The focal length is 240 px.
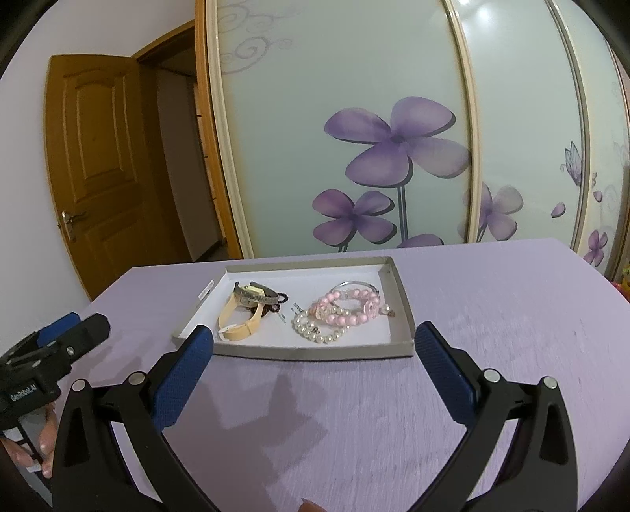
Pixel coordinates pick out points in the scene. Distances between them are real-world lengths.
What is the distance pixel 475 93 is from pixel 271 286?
0.838m

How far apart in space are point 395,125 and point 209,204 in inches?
91.99

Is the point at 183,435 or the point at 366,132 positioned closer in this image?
the point at 183,435

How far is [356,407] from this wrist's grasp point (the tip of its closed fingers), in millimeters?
123

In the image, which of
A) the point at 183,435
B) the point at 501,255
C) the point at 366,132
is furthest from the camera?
the point at 366,132

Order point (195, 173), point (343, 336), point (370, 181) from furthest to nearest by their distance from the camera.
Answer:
point (195, 173) > point (370, 181) > point (343, 336)

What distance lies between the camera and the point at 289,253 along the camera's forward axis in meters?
0.864

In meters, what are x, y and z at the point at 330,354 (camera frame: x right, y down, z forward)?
(0.016, 0.100, 0.234)

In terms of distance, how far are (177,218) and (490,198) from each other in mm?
2080

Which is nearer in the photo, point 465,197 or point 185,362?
point 185,362

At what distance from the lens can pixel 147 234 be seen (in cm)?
138.1

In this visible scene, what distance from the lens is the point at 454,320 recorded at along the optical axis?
26.3cm

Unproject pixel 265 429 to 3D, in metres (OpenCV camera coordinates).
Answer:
(-0.044, 0.157, 0.175)

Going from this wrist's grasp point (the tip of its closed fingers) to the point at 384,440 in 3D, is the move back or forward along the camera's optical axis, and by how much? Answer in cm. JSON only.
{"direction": "forward", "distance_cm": 2.3}

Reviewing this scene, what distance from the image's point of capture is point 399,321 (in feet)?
0.908

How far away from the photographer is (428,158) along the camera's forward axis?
2.177ft

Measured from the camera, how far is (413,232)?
78.2 cm

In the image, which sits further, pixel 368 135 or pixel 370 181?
pixel 370 181

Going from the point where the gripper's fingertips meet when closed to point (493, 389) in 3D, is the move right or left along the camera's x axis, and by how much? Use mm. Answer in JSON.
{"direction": "right", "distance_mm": 57}

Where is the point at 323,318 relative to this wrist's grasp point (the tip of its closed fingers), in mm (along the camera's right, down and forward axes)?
(10, 43, 175)

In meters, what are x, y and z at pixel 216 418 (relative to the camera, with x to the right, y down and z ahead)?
(-0.096, 0.159, 0.185)

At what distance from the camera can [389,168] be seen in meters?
0.696

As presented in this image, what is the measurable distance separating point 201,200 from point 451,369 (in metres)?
2.630

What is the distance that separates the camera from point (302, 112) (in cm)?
64.2

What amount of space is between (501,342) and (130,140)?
6.406 ft

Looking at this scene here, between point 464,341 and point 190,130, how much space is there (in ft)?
8.858

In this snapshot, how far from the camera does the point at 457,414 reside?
61 millimetres
